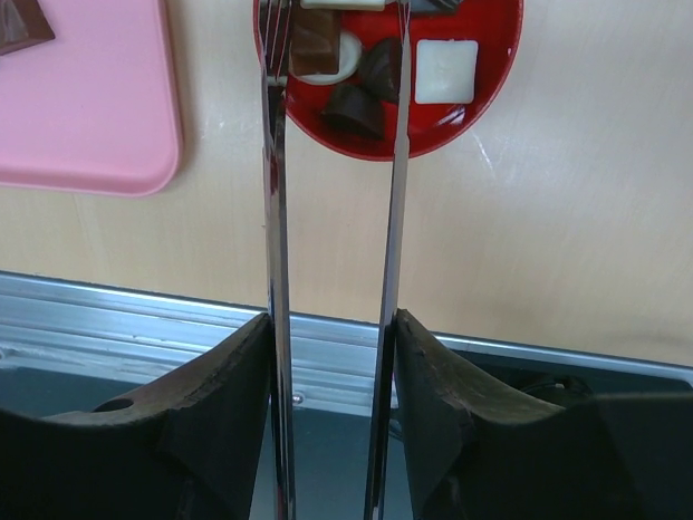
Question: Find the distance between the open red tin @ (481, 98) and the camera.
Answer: It's about 19.6 centimetres away.

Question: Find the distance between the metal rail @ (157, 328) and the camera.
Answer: It's about 32.1 centimetres away.

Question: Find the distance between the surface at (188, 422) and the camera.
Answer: It's about 7.0 centimetres away.

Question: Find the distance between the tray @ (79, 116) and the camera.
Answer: It's about 24.2 centimetres away.

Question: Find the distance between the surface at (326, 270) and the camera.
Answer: It's about 28.3 centimetres away.

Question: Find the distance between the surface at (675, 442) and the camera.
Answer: It's about 3.1 centimetres away.

